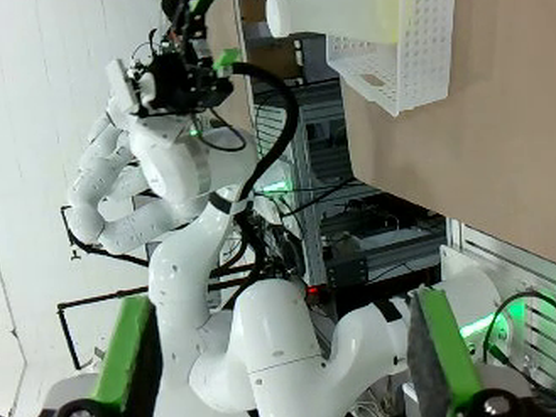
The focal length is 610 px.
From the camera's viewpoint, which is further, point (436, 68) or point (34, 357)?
point (34, 357)

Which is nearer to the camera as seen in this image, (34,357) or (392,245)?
(392,245)

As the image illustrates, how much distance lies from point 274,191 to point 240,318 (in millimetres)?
1041

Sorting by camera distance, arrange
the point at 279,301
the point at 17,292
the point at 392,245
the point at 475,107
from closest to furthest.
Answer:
the point at 475,107 → the point at 279,301 → the point at 392,245 → the point at 17,292

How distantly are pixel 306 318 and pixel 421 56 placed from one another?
38.1 cm

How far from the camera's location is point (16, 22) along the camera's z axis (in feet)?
13.047

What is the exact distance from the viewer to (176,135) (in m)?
0.864

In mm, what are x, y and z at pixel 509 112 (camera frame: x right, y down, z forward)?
(234, -94, 586)

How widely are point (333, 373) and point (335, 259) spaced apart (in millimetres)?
1289

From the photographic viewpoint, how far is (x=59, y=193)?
4.318 metres

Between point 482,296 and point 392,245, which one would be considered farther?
point 392,245

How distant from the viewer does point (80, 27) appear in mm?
4156

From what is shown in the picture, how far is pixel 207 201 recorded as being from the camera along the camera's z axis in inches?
39.38

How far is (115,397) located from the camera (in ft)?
0.379

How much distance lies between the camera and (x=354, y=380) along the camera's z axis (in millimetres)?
832

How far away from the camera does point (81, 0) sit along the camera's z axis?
412.6cm

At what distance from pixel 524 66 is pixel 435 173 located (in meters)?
0.233

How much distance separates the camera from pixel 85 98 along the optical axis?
4259 millimetres

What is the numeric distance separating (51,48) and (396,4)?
3.947 metres

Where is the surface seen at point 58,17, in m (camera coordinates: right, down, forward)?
(-1.584, -1.359, 4.086)

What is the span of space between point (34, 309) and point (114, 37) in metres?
2.130

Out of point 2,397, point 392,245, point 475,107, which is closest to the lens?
point 475,107

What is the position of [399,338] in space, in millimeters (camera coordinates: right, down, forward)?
(173, 186, 853)
